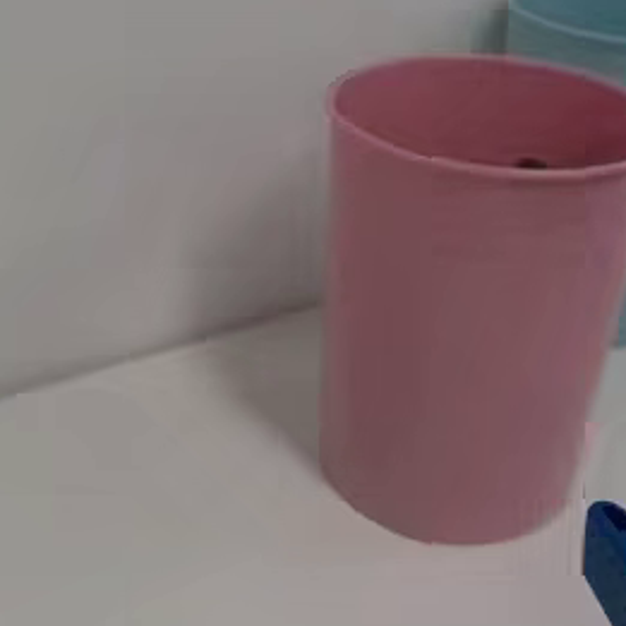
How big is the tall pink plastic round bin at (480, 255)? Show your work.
Real span ≈ 26.6 cm
Edges: (491, 539), (502, 59)
Apparent span = √((502 - 491)² + (539 - 59)²) = 480 px
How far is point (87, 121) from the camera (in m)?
0.566
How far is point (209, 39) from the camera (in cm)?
58.0
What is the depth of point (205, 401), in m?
0.625
